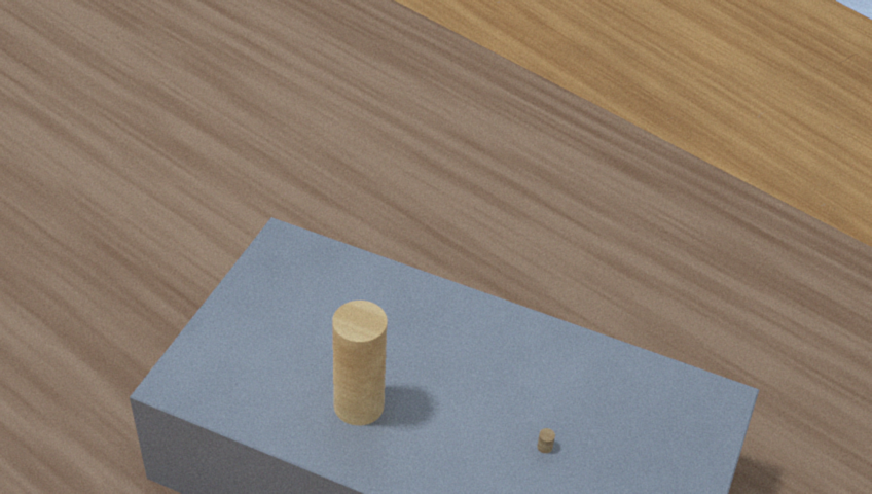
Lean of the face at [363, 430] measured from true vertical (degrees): 89 deg
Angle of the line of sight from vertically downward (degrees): 45 deg
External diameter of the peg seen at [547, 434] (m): 0.005 m
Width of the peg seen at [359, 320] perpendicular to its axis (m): 0.015 m
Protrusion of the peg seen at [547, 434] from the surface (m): 0.006 m
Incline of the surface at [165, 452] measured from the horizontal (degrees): 90 deg
